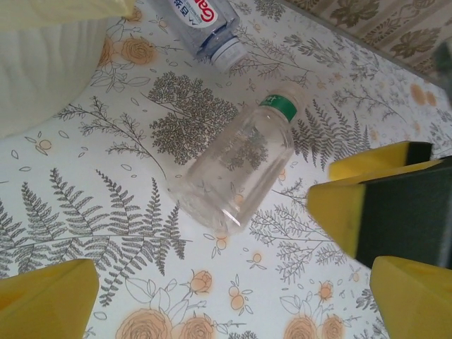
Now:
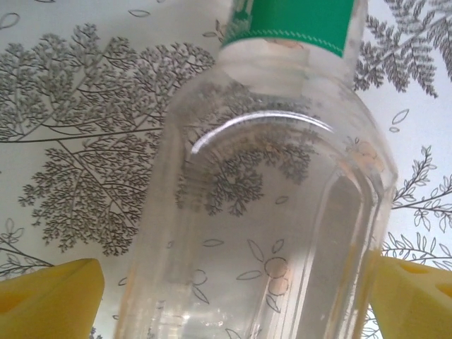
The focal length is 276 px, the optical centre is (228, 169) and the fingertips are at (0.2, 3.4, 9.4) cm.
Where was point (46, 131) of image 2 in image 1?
[171, 105]
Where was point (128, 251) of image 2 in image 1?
[184, 165]
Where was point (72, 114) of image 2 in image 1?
[182, 105]
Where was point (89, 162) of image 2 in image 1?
[182, 124]
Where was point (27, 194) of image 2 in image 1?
[154, 124]
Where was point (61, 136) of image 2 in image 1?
[176, 110]
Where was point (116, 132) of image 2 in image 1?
[196, 119]
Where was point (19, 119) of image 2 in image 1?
[162, 96]
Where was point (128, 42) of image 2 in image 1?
[212, 92]
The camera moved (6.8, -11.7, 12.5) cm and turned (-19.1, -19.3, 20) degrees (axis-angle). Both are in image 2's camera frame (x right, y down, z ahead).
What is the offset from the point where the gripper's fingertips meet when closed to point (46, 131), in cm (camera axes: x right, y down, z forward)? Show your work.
Same point in image 1: (171, 105)
Lens distortion: small
With the camera's turn undone = (171, 105) rotated by (19.1, 19.3, -20) degrees = (225, 11)
Shift in x = 225 - 46 = 179 px
Pixels from centre = 225 - 228 = -3 px
Depth = (focal length * move right - pixels from centre * move ahead) / shift = (276 * 6.8 - (-3) * 12.5) / 179 = (1876.8 - (-37.5)) / 179 = 1914.3 / 179 = 10.7 cm
Right of the camera = (x - centre x) * depth / focal length = (46 - 228) * 10.7 / 276 = -7.1 cm
Down from the camera = (y - centre y) * depth / focal length = (131 - 169) * 10.7 / 276 = -1.5 cm
From the fingertips = (right, down, depth) - fingertips = (-7.1, -1.5, 10.7) - (0.2, 3.4, 9.4) = (-7.3, -4.9, 1.3) cm
Would closing now pinch that exact spot? no
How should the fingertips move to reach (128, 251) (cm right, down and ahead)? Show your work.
Same point in image 1: (184, 165)
Lens distortion: small
With the camera's turn undone = (184, 165) rotated by (19.1, 19.3, -20) degrees = (261, 70)
Shift in y = 70 - 251 = -181 px
Pixels from centre = 70 - 169 = -99 px
Depth = (focal length * move down - pixels from centre * move ahead) / shift = (276 * (-11.7) - (-99) * 12.5) / (-181) = (-3229.2 - (-1237.5)) / (-181) = -1991.7 / (-181) = 11.0 cm
Right of the camera = (x - centre x) * depth / focal length = (128 - 228) * 11.0 / 276 = -4.0 cm
Down from the camera = (y - centre y) * depth / focal length = (251 - 169) * 11.0 / 276 = 3.3 cm
From the fingertips = (right, down, depth) - fingertips = (-4.0, 3.3, 11.0) - (0.2, 3.4, 9.4) = (-4.2, -0.1, 1.6) cm
Would closing now pinch that exact spot? no
